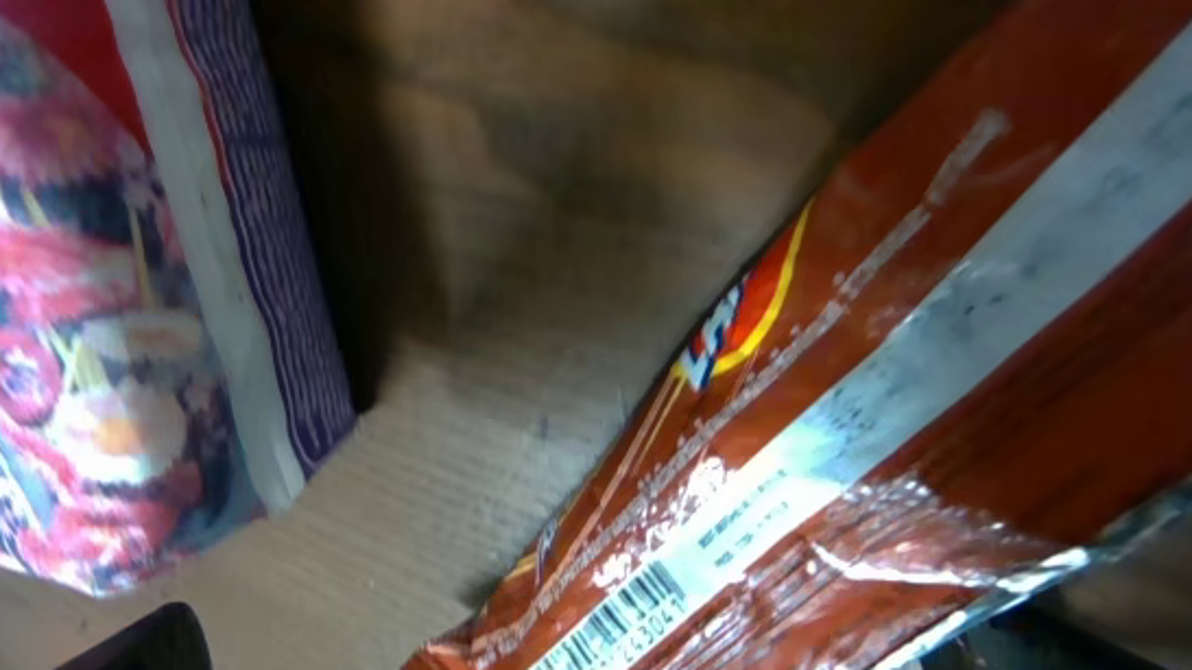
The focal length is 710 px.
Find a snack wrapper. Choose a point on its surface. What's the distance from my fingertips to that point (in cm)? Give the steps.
Where the fingertips would meet: pixel (540, 650), depth ≈ 9.5 cm
Snack wrapper: pixel (944, 411), depth ≈ 7.5 cm
Ahead = object depth - fingertip depth = 7.5 - 9.5 = -2.0 cm
Right of the fingertips ≈ 4.3 cm
Down from the fingertips ≈ -3.3 cm
Straight-line distance = √(ahead² + right² + down²) = √((-2.0)² + 4.3² + (-3.3)²) = 5.8 cm
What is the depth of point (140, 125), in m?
0.083
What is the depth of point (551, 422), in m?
0.116
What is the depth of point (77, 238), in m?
0.078
